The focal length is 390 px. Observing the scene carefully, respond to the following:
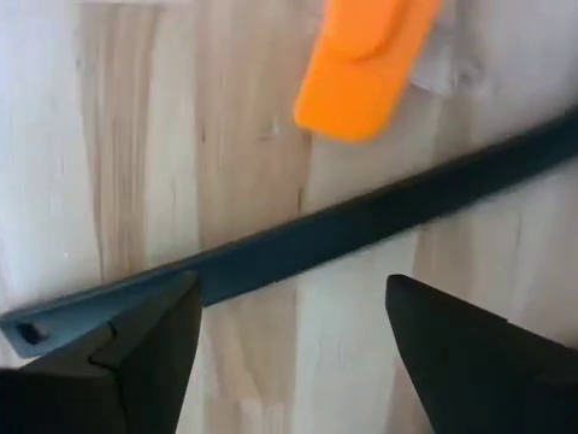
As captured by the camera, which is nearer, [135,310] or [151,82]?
[135,310]

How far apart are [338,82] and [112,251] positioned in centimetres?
11.3

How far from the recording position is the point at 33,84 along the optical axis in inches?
5.46

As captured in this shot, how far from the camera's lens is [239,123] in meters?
0.14

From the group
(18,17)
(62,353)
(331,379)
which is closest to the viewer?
(62,353)

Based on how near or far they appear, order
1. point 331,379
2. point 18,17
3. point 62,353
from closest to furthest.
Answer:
point 62,353 → point 18,17 → point 331,379

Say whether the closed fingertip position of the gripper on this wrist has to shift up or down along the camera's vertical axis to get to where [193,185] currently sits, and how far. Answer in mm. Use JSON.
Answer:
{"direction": "up", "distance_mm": 33}

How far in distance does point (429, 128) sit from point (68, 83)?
0.13 metres

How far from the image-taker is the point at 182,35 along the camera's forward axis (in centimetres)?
13.3

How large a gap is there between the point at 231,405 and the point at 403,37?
17.3 cm

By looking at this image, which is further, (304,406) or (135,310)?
(304,406)

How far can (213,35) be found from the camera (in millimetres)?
133

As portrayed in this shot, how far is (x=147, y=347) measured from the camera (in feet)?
0.22

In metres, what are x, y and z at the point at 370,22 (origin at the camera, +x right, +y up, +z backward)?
(0.025, 0.061, -0.124)

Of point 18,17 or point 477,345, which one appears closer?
point 477,345

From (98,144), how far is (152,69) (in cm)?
3.6

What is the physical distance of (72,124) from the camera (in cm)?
14.4

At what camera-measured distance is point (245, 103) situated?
5.54 inches

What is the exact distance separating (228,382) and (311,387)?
0.04 m

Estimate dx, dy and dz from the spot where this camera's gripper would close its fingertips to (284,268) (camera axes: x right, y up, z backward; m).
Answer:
(-0.004, 0.000, -0.046)

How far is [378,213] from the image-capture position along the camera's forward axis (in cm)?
14.8

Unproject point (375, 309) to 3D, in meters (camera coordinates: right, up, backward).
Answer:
(0.036, -0.039, -0.168)

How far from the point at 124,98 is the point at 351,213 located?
0.310 ft

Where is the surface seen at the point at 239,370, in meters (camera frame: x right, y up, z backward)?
(-0.024, -0.072, -0.180)

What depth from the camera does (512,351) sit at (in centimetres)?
6.6

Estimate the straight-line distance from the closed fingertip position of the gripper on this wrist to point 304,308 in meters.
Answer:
0.06

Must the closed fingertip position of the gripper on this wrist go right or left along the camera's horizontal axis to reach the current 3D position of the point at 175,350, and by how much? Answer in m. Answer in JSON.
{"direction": "left", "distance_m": 0.026}
